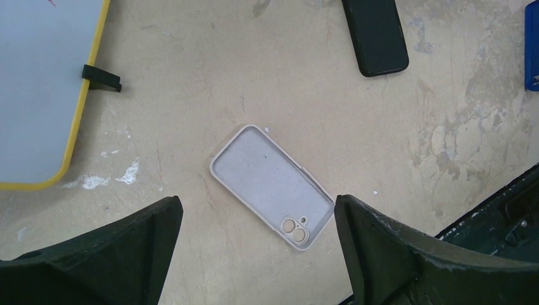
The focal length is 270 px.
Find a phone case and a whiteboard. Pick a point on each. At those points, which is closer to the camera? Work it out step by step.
Phone case: at (272, 184), depth: about 32.1 cm
Whiteboard: at (51, 31), depth: about 22.6 cm
Depths: 22.6 < 32.1
Closer: whiteboard
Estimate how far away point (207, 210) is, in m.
0.30
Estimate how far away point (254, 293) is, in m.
0.31
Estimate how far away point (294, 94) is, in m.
0.34
